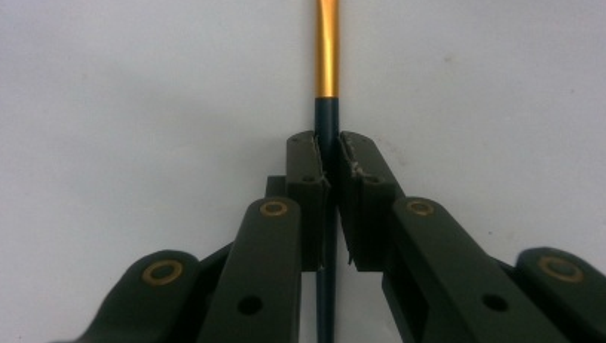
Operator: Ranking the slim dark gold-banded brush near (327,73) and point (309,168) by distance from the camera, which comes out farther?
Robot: The slim dark gold-banded brush near (327,73).
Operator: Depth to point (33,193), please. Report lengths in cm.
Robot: 11.0 cm.
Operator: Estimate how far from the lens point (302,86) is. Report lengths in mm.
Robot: 105 mm.
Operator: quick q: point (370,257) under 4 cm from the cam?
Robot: No.
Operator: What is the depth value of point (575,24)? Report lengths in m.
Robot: 0.102 m.
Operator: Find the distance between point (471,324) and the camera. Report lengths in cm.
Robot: 4.4 cm.
